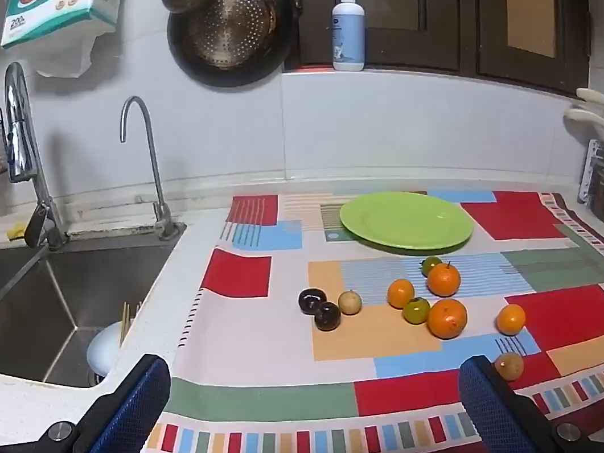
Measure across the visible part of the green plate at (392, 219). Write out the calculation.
True size: about 22.0 cm
Opposite edges: (339, 213), (472, 227)
Size in the image = sqrt((472 - 339)^2 + (227 - 213)^2) = 134 px
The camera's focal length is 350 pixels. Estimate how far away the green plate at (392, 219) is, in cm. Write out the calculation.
Distance from the camera = focal length * true size / size in the image = 350 * 22.0 / 134 = 57.5 cm
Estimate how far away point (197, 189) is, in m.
0.65
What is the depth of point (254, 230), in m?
0.56
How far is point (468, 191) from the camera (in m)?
0.67
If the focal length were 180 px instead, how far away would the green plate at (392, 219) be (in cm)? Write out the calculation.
Distance from the camera = focal length * true size / size in the image = 180 * 22.0 / 134 = 29.6 cm
